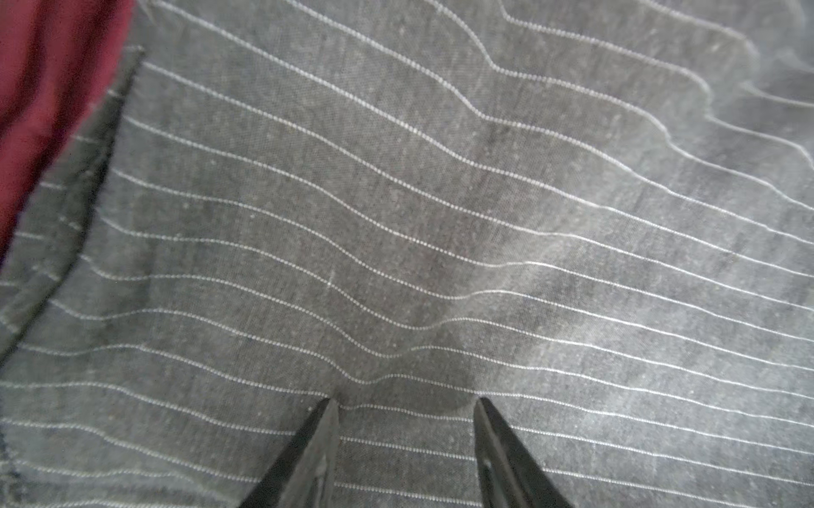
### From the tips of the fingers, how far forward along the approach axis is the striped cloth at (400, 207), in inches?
about 0.9 inches

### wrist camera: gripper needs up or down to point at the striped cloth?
up

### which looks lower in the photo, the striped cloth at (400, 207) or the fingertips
the fingertips

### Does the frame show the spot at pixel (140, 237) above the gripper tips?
yes

